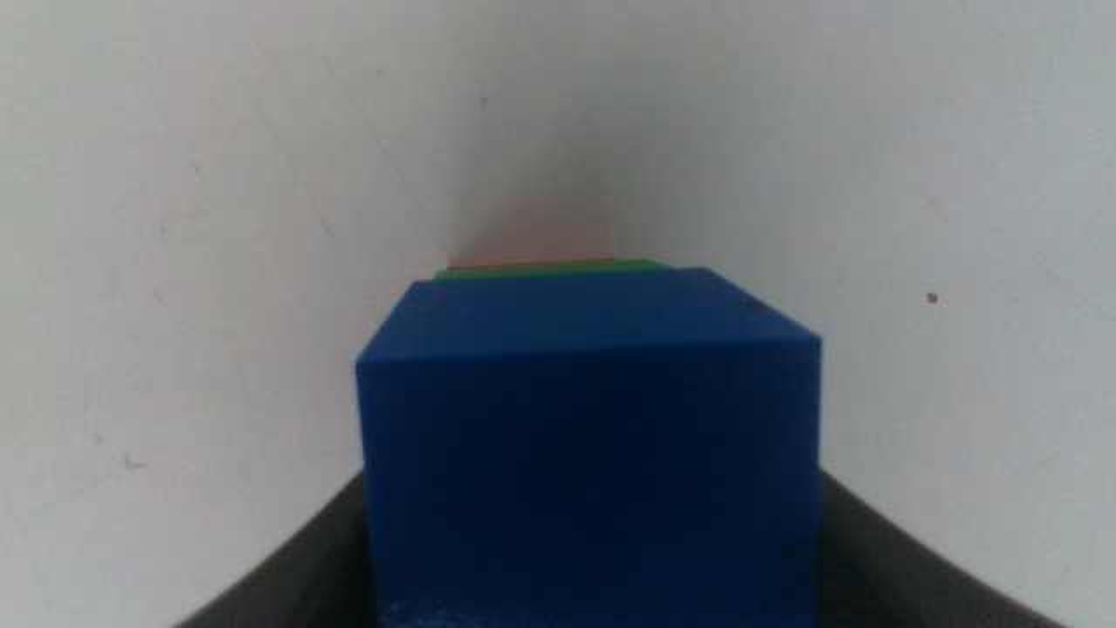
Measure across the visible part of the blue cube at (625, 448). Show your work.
Real span: about 5.2 cm
Opposite edges: (365, 448), (816, 448)
Apparent span = 816 - 365 = 451 px
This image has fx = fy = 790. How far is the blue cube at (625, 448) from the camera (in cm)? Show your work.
Distance from the camera = focal length * real span / apparent span = 790 * 5.2 / 451 = 9.1 cm
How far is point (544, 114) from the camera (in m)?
0.23
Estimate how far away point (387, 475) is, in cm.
8.8
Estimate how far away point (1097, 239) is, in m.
0.25
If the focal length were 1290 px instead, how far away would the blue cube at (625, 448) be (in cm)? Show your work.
Distance from the camera = focal length * real span / apparent span = 1290 * 5.2 / 451 = 14.9 cm
